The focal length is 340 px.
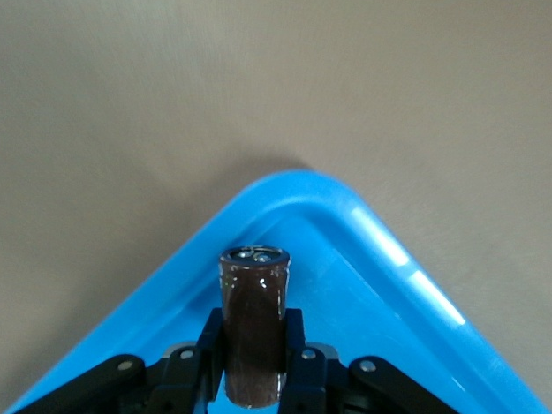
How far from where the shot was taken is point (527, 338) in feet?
0.61

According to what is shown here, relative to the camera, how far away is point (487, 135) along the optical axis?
17.1 cm

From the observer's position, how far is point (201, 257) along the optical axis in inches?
5.65

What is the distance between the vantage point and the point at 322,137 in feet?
0.56

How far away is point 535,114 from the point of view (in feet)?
0.56

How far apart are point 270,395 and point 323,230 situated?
0.254 ft

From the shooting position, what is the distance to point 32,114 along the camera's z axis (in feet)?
0.54

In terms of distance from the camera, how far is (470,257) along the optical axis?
17.9 centimetres

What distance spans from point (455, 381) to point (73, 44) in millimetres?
261

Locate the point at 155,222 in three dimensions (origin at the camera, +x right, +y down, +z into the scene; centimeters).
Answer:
(-6.1, 0.8, 17.4)

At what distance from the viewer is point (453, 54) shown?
16.5 cm

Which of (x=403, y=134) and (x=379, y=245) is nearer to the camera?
(x=379, y=245)

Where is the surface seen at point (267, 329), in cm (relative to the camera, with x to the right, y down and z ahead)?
(-0.3, 4.8, 13.2)

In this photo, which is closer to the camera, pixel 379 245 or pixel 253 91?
pixel 379 245

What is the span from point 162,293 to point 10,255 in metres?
0.09

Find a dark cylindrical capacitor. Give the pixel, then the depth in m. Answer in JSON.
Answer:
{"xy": [254, 334], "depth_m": 0.131}

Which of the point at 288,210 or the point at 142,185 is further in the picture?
the point at 142,185

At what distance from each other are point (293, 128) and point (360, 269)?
0.257ft
